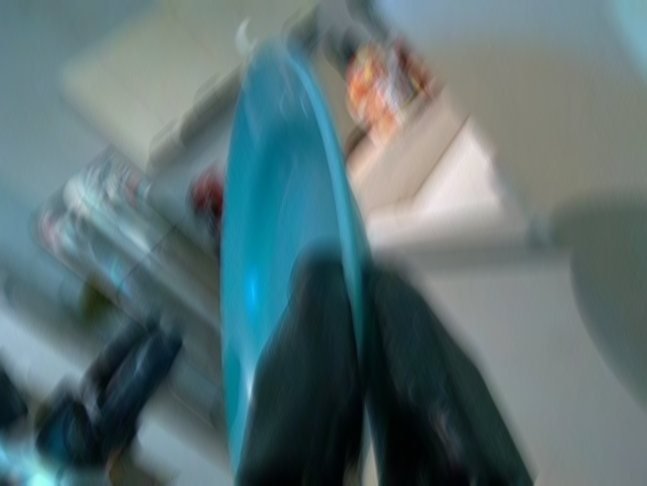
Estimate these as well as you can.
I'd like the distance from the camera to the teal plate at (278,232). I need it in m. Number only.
0.219
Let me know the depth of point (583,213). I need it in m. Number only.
0.214
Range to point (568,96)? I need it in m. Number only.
0.173
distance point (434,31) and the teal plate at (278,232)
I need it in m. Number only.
0.124
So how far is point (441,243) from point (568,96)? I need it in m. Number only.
0.171
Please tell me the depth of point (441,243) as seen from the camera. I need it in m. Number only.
0.331
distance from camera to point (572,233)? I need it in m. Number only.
0.230
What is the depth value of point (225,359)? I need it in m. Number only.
0.256
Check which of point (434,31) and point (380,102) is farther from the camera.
point (380,102)
